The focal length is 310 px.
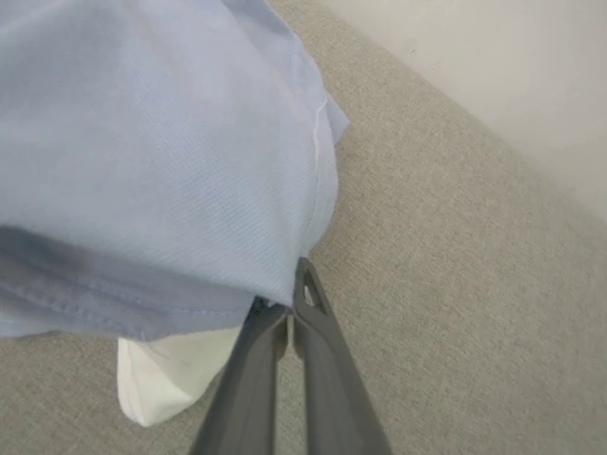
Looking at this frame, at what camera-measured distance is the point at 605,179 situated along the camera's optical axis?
0.373 metres

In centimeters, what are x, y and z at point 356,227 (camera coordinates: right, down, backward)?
(3.2, 0.0, -19.1)

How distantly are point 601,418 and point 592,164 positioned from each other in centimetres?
29.7

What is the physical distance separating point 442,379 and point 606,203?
39.1 cm

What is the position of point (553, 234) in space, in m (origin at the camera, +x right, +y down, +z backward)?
(0.197, 0.006, -0.250)

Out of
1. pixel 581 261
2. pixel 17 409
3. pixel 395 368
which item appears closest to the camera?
pixel 17 409

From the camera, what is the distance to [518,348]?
0.651 feet

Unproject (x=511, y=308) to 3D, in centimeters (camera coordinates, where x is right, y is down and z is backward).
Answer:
(13.6, 5.3, -20.7)

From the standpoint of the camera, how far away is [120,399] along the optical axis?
0.427 feet

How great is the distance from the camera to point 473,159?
252 mm

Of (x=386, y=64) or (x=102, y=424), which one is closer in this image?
(x=102, y=424)

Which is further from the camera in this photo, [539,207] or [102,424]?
[539,207]

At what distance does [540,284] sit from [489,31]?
0.268 meters

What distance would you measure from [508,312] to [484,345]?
3.2 cm

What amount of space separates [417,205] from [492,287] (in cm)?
7.3

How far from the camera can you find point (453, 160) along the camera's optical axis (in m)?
0.243

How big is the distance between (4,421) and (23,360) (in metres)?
0.025

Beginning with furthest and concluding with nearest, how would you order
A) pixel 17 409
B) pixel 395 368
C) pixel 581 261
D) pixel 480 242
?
pixel 581 261, pixel 480 242, pixel 395 368, pixel 17 409

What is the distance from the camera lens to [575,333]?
0.219 m

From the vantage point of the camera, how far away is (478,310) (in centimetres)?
19.8

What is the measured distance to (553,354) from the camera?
206 mm

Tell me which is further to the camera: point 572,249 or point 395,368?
point 572,249

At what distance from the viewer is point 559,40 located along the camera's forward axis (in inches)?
11.78
